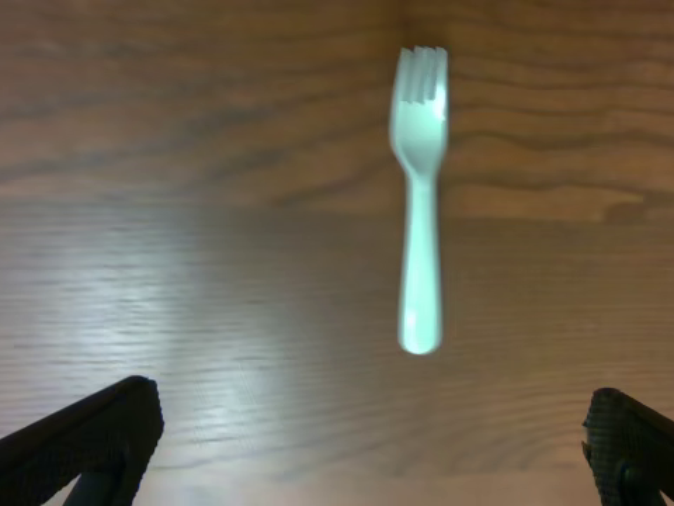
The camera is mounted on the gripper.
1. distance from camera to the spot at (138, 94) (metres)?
Measured from the camera, the spot at (138, 94) is 0.207 metres away.
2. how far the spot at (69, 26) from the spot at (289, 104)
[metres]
The distance of the spot at (69, 26) from the spot at (289, 104) is about 0.095 metres.
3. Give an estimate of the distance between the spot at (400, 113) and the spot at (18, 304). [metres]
The spot at (18, 304) lies at a distance from the spot at (400, 113) of about 0.211 metres.
